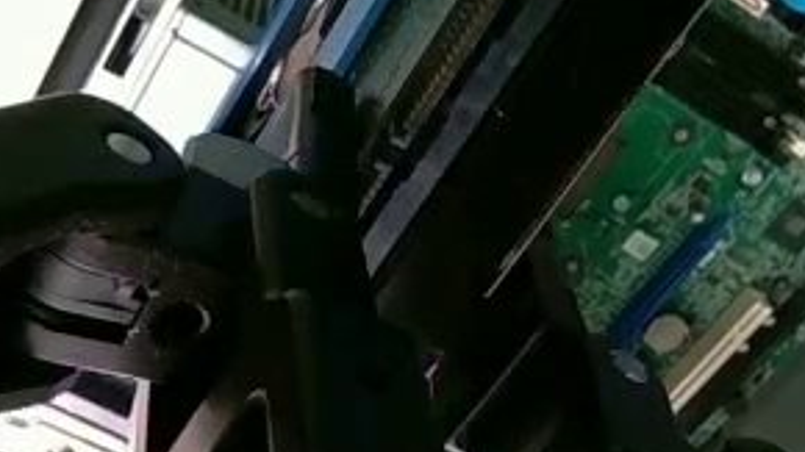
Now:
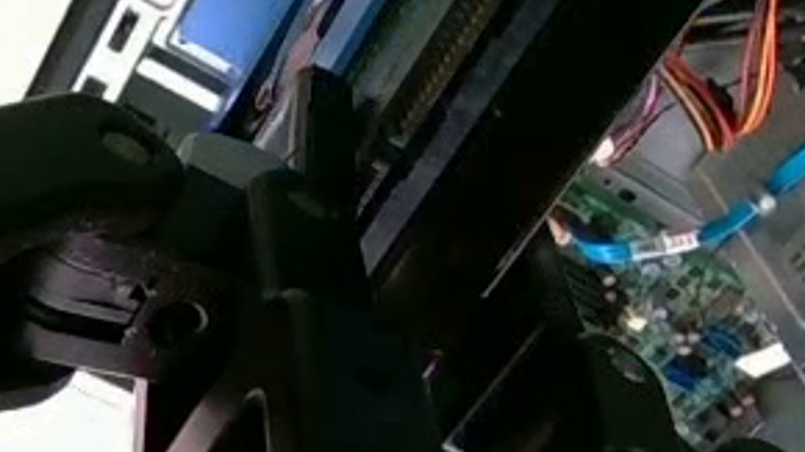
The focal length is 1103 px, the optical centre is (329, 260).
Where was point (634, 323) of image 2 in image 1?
out of view
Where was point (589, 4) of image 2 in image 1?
on the gripper
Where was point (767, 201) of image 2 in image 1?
out of view
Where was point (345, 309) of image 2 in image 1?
on the gripper
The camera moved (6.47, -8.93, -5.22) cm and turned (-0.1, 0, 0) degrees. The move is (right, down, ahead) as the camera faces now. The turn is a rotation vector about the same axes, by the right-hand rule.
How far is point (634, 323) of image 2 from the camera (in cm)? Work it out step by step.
Same point in image 1: out of view, so can't triangulate
Estimated depth ~ 48.3 cm
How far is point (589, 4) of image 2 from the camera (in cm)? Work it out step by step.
Same point in image 1: it moves with the camera, so can't triangulate
Estimated depth ~ 11.4 cm
